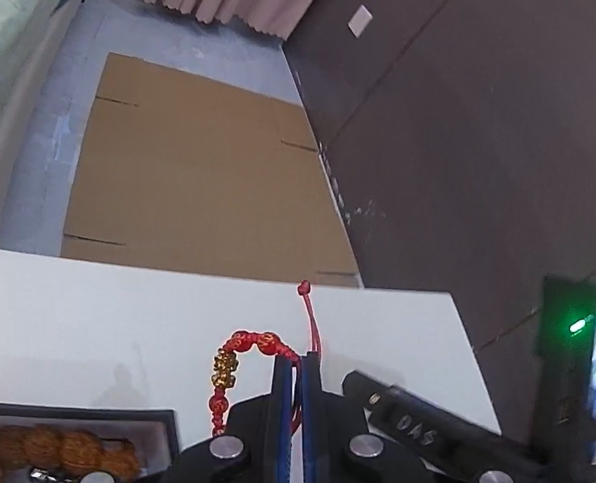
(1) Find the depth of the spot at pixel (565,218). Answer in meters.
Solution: 0.616 m
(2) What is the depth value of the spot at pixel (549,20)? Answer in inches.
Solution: 25.6 in
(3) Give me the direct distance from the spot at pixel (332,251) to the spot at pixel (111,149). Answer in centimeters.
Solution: 58.9 cm
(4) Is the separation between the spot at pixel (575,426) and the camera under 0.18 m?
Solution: Yes
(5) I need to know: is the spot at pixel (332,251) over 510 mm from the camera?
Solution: Yes
